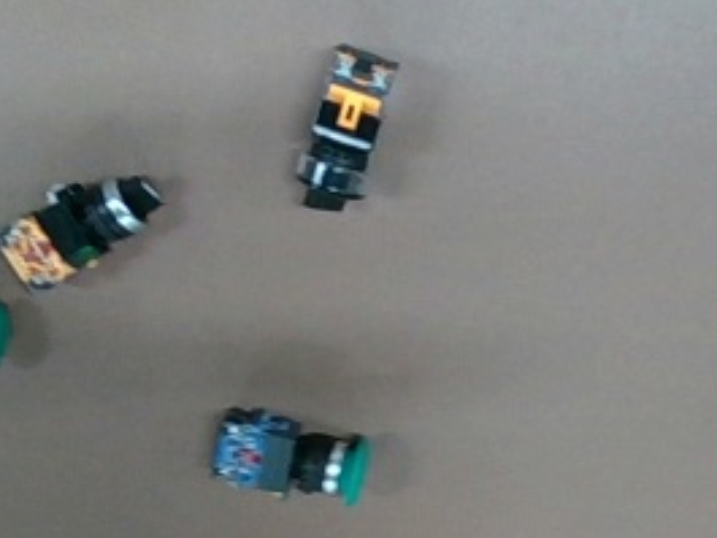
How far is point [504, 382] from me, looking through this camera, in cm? Around 56 centimeters
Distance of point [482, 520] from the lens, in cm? Around 58 centimeters
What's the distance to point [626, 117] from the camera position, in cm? Around 52 centimeters
